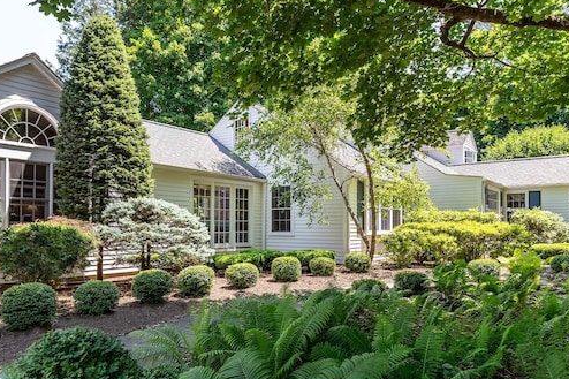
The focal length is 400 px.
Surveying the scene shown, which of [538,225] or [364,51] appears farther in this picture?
[538,225]

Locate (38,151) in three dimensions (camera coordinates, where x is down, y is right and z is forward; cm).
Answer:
(-87, -567, 883)

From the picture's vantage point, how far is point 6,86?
27.7 feet

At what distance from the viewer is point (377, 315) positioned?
420 cm

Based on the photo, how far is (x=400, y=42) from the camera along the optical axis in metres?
5.98

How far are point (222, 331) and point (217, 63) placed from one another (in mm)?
3585

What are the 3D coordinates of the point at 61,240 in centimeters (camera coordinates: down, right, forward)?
(88, -388, 662)

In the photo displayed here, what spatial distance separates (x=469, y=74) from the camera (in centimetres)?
753

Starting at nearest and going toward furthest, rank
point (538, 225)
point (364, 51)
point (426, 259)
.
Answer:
point (364, 51) < point (426, 259) < point (538, 225)

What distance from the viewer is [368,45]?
526 cm

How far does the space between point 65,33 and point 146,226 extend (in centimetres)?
2448

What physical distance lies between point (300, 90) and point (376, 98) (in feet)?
4.80

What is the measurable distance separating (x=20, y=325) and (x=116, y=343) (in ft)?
13.0

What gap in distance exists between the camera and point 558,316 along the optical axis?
13.9ft

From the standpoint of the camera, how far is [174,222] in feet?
28.5

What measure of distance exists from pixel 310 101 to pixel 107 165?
528cm

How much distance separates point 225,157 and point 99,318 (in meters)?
8.78

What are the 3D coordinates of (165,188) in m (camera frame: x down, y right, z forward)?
(-0.03, -3.40, 11.07)

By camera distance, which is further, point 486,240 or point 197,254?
point 486,240

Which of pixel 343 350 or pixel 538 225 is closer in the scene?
pixel 343 350

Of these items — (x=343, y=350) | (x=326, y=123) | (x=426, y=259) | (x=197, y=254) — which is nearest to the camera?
(x=343, y=350)

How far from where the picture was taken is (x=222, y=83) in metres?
5.34

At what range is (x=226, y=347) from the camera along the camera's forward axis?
10.2 ft
